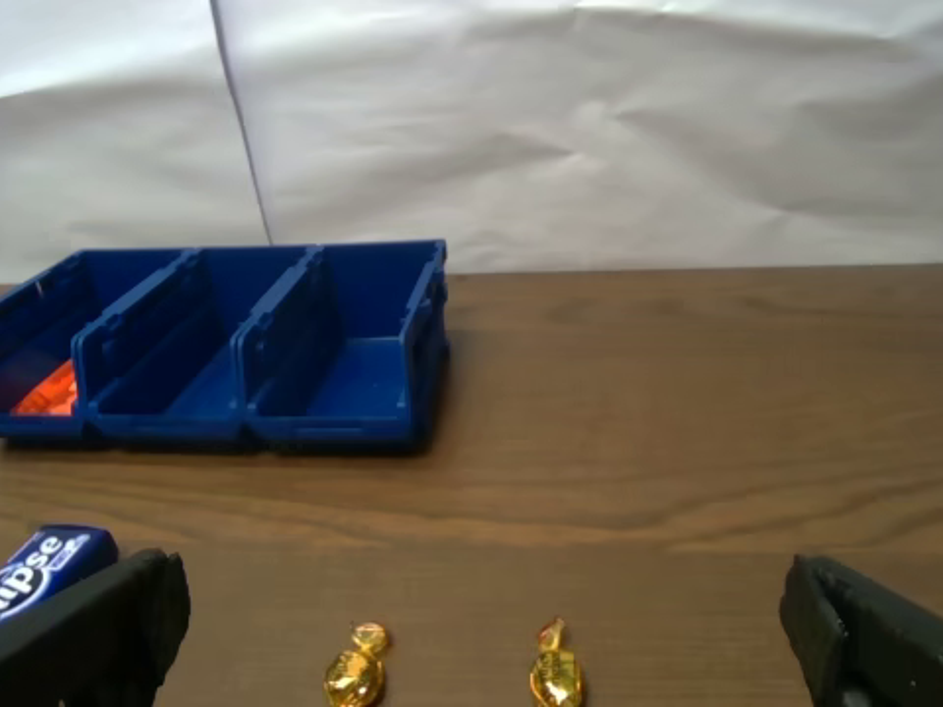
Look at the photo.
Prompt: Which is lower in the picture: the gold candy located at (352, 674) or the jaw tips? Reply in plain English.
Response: In the picture, the gold candy located at (352, 674) appears lower than the jaw tips.

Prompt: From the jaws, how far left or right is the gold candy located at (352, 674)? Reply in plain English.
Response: Lining my fingers up with the gold candy located at (352, 674) takes a sideways move of 5.7 cm to the left.

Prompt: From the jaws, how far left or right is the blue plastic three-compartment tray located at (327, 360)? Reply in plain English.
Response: Lining my fingers up with the blue plastic three-compartment tray located at (327, 360) takes a sideways move of 12.5 cm to the left.

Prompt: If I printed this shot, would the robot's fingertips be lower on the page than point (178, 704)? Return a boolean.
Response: False.

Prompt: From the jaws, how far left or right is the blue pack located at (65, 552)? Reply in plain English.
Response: Lining my fingers up with the blue pack located at (65, 552) takes a sideways move of 20.3 cm to the left.

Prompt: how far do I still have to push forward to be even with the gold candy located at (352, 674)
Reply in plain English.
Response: The gold candy located at (352, 674) lies ahead of the gripper tips, along the gripper axis, by 9.0 cm.

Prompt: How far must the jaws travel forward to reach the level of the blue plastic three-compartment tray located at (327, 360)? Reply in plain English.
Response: For the fingertips to be even with the blue plastic three-compartment tray located at (327, 360), the arm must advance 33.2 cm.

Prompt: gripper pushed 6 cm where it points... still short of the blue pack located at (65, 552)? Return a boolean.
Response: True

